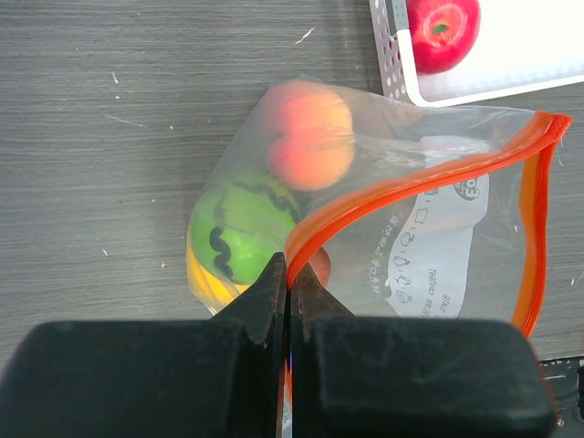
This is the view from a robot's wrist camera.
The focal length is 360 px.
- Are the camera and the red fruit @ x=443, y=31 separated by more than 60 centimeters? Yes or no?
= No.
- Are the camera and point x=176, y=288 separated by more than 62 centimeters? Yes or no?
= No.
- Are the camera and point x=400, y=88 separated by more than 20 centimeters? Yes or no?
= Yes.
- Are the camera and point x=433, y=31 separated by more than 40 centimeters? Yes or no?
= No.
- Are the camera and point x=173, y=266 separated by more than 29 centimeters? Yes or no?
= Yes.
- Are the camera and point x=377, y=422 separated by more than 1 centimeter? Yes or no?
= Yes.
